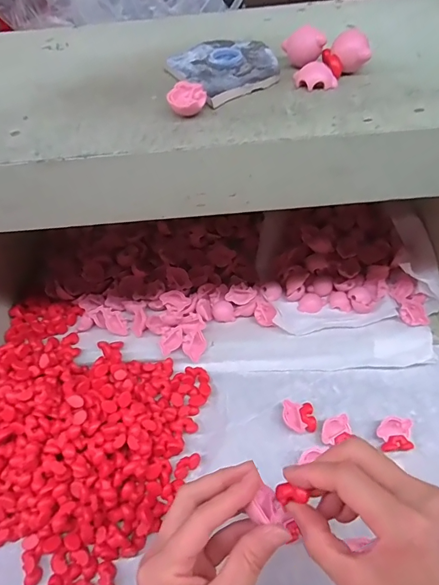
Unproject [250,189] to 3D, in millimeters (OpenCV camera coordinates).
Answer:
(24, -80, 312)

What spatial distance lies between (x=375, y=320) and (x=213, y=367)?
207 millimetres

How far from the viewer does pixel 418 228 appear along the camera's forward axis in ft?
1.724

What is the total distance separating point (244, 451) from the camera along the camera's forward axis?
1.382 ft

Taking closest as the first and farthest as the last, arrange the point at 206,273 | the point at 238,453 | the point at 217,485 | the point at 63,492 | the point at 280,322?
1. the point at 217,485
2. the point at 63,492
3. the point at 238,453
4. the point at 280,322
5. the point at 206,273

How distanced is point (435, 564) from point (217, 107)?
316 mm

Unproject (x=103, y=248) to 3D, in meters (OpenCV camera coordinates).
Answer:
(-0.168, -0.064, 0.587)

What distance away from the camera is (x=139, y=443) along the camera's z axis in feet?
1.321

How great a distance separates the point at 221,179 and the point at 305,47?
134 mm

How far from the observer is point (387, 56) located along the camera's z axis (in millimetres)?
357

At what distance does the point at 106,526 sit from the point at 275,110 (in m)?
0.392

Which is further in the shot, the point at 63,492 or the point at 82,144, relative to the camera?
the point at 63,492

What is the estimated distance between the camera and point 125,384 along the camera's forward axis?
1.489ft

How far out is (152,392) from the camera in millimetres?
458

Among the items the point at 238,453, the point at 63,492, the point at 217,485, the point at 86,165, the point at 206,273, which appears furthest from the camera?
the point at 206,273

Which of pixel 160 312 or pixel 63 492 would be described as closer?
pixel 63 492

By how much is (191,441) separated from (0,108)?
36.7 centimetres

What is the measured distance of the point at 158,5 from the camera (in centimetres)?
87.4

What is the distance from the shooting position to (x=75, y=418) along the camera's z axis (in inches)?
16.02

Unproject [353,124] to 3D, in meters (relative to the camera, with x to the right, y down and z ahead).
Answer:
(0.095, -0.118, 0.287)

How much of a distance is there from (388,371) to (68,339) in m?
0.394

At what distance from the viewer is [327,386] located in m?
0.468

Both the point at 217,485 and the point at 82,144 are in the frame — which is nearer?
the point at 217,485
